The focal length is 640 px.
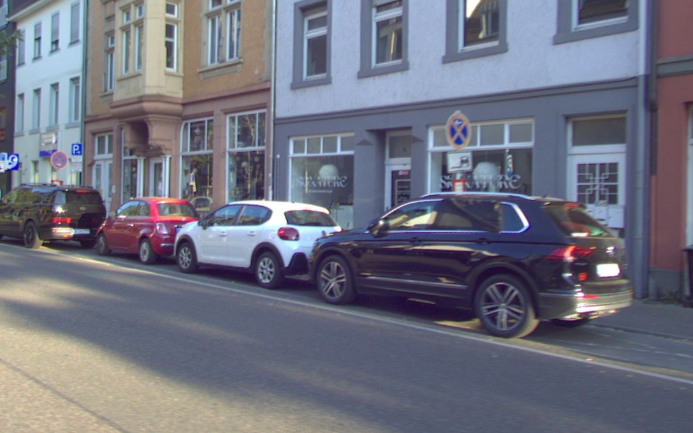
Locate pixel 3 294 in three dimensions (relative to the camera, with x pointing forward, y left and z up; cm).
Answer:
(920, 522, -117)

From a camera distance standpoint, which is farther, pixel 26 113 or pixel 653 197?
pixel 26 113

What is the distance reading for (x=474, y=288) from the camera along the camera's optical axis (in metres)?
7.87

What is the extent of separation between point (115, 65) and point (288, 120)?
793 centimetres

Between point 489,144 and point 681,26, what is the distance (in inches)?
147

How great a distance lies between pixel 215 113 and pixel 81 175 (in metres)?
9.31

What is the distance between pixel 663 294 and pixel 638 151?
2245 millimetres

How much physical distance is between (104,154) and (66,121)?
3665 mm

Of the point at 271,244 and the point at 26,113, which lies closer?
the point at 271,244

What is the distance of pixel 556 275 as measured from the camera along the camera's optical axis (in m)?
7.14

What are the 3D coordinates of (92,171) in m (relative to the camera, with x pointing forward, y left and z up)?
(25.10, 10.45, 1.78)

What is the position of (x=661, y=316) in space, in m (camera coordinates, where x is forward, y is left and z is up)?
(10.12, -4.61, -1.42)

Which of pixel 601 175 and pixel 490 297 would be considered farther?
pixel 601 175

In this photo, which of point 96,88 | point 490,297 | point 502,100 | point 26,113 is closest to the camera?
point 490,297

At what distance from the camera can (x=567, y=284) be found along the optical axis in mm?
7177

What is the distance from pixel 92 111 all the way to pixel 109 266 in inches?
516

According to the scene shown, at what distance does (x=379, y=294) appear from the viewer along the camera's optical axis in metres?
8.82

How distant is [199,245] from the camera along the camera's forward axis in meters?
12.0

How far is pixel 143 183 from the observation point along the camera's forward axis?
21.5 metres

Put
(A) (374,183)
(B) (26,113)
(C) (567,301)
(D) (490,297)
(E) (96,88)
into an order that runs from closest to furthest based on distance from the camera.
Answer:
(C) (567,301) → (D) (490,297) → (A) (374,183) → (E) (96,88) → (B) (26,113)

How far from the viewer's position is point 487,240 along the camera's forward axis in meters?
7.79

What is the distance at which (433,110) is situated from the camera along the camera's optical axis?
44.6 feet

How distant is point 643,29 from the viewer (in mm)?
10835
